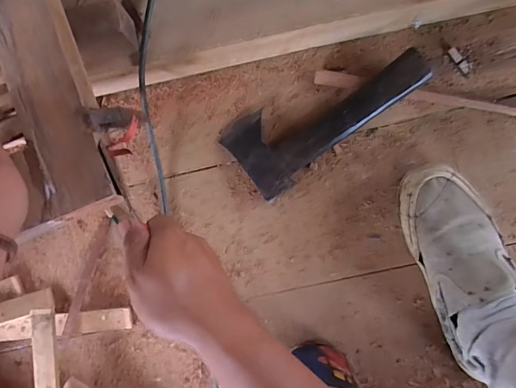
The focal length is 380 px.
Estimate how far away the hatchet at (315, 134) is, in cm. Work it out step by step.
Edge pixels: (248, 175), (413, 47)
Real size ≈ 27.4 cm
Size in pixels = √((413 - 248)² + (175 - 47)²) = 209 px
Depth = focal length · real size / size in pixels = 380 · 27.4 / 209 = 49.8 cm
